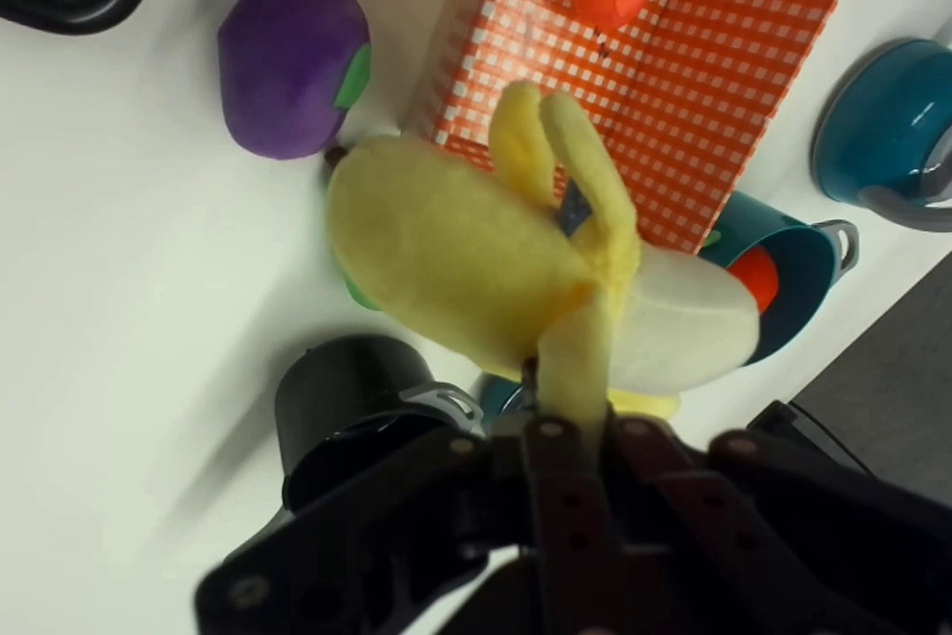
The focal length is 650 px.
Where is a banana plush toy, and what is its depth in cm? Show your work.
Position in the image: (632, 318)
Edge pixels: (448, 347), (624, 186)
Span in the image = sqrt((624 - 448)^2 + (347 - 186)^2) = 239 px
Physical span ≈ 5.9 cm
Distance = focal length * physical span / span in the image = 650 * 5.9 / 239 = 16.0 cm
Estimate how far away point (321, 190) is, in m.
0.380
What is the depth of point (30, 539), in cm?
43.8
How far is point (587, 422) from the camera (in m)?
0.135
